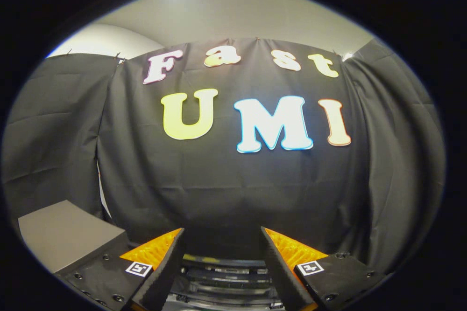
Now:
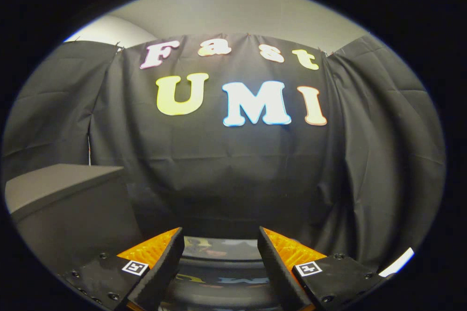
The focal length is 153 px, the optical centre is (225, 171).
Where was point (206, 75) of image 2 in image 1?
[215, 91]
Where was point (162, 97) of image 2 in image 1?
[169, 119]
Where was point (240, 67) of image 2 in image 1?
[252, 79]
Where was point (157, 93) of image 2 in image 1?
[163, 114]
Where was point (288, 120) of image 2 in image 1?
[310, 145]
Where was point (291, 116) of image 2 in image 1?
[313, 139]
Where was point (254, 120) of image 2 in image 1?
[271, 146]
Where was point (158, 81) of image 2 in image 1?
[163, 100]
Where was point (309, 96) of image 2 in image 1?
[331, 111]
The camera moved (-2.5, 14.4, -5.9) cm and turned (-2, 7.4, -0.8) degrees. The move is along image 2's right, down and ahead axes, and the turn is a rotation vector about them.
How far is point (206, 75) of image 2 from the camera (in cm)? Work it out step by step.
In image 1: (215, 91)
Lens distortion: too large to triangulate
Estimated depth: about 74.0 cm
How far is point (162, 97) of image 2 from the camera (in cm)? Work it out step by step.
In image 1: (169, 119)
Lens distortion: too large to triangulate
Estimated depth: about 75.3 cm
